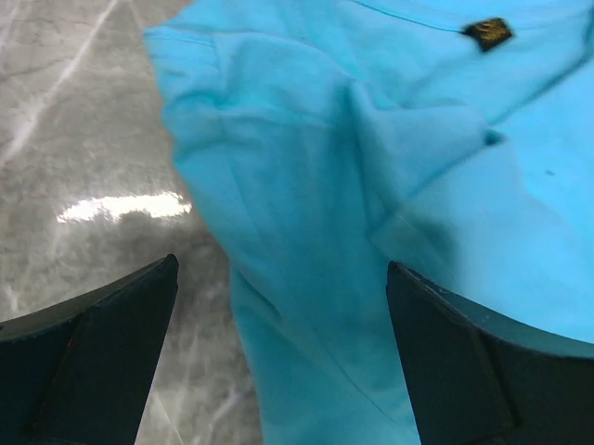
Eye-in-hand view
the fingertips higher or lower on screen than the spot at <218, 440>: Higher.
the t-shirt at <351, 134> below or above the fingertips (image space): Above.
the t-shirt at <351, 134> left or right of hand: Right.
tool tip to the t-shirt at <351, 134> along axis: 4.9 cm.
